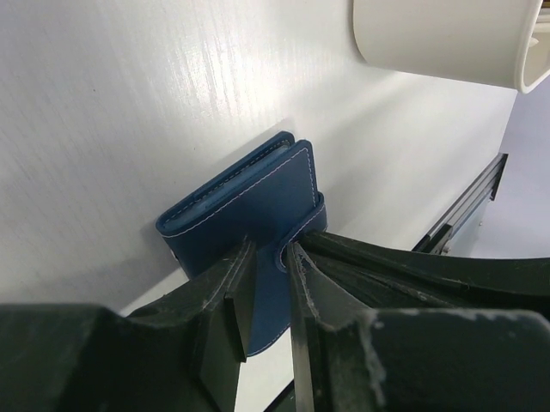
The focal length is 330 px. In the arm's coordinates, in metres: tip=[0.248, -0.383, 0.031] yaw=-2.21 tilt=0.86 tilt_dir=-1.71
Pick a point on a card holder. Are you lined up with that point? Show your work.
Card holder: pixel (266, 201)
Spot straight below the gripper: (251, 233)
Error right in the image ≈ 0.010 m
Error up in the image ≈ 0.013 m
Image right, in the arm's axes = (cos(yaw), sin(yaw)) = (cos(-2.21), sin(-2.21)) = (-0.597, -0.803)
Image up, in the arm's axes = (-sin(yaw), cos(yaw)) = (0.803, -0.597)
Move = error right × image right + error up × image up = 0.010 × (-0.597, -0.803) + 0.013 × (0.803, -0.597) = (0.004, -0.016) m
Goal = tip + move = (0.248, -0.383) + (0.004, -0.016) = (0.252, -0.399) m
Distance to move = √(0.004² + (-0.016)²) = 0.016 m
Lined up (within 0.02 m)? 0.016 < 0.02, so yes
